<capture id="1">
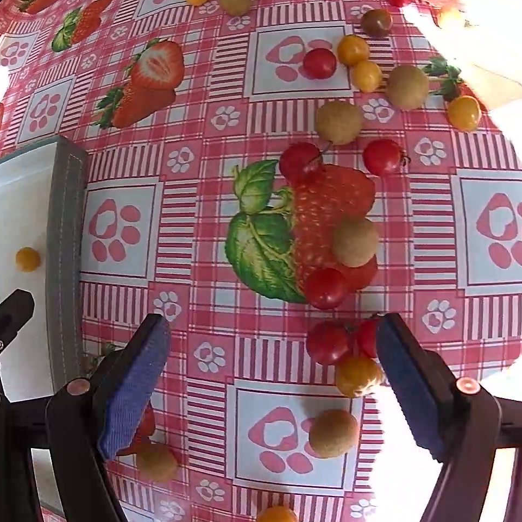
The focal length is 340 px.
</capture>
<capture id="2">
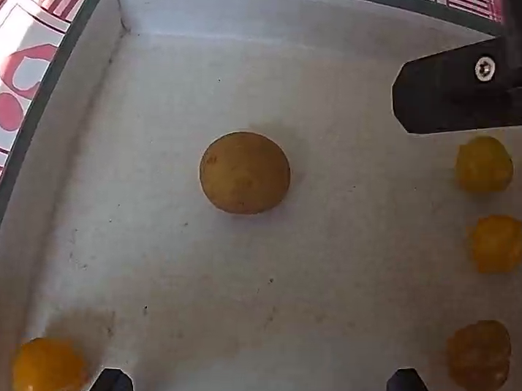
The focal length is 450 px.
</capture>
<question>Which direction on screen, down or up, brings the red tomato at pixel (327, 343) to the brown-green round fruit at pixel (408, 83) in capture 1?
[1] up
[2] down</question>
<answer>[1]</answer>
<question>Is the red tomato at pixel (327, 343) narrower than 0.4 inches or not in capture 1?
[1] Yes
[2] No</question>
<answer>[2]</answer>
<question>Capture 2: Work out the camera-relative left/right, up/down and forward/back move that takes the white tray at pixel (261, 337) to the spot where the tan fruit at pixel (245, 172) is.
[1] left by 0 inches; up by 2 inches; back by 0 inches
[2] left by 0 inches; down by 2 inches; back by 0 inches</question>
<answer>[1]</answer>
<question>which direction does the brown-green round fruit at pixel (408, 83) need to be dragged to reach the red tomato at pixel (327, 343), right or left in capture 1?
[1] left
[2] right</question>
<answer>[1]</answer>
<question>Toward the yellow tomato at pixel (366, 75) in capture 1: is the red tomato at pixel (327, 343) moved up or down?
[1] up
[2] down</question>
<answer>[1]</answer>
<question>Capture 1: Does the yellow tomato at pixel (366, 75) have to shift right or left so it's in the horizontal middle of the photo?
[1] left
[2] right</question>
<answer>[1]</answer>
